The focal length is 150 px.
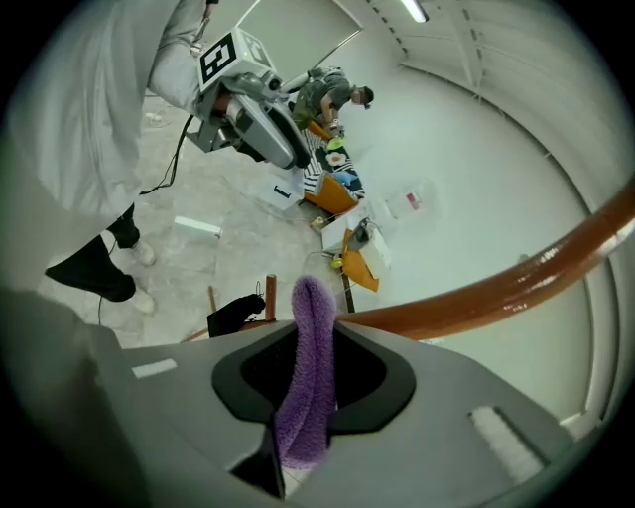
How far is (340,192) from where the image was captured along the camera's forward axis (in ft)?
5.403

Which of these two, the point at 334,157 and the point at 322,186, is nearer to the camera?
the point at 322,186

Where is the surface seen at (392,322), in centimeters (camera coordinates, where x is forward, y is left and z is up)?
(10.7, -6.1, -6.1)

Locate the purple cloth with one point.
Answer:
[310,382]

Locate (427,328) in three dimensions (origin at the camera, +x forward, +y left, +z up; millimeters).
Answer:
(87, -79, -58)

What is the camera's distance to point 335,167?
206.1 cm

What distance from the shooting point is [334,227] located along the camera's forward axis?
169.7cm

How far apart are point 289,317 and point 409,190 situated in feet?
4.948

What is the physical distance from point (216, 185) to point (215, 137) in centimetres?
121.4

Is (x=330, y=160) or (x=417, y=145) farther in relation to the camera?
(x=330, y=160)

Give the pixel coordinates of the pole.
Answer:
(516, 288)

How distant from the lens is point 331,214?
79.39 inches

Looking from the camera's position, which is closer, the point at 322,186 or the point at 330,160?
the point at 322,186

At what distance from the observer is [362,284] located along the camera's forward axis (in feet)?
3.797

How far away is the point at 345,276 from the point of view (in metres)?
1.801

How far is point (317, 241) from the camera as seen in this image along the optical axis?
172.9cm

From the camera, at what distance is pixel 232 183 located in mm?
1170

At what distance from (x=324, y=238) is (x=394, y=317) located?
5.459 ft

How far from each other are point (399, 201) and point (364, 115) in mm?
2045
